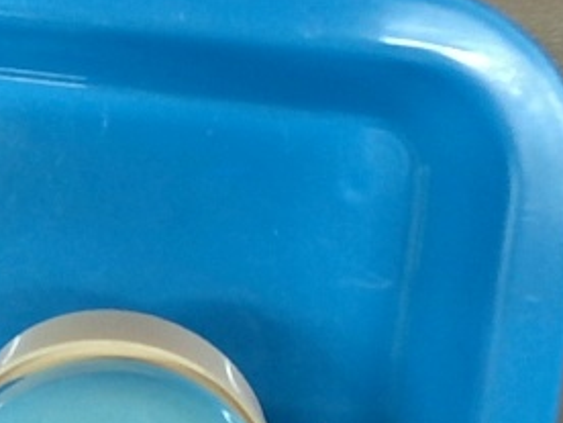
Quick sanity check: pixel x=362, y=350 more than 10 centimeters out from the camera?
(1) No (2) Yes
(2) Yes
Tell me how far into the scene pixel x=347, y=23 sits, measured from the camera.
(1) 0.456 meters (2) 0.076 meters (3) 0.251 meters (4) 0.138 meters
(4) 0.138 meters
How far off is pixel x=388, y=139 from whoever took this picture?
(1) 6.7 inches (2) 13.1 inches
(1) 6.7 inches
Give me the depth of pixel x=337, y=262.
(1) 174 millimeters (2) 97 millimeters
(1) 174 millimeters
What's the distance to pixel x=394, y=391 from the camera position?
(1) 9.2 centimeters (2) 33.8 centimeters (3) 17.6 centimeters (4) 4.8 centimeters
(3) 17.6 centimeters
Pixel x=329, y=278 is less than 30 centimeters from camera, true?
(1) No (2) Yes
(2) Yes
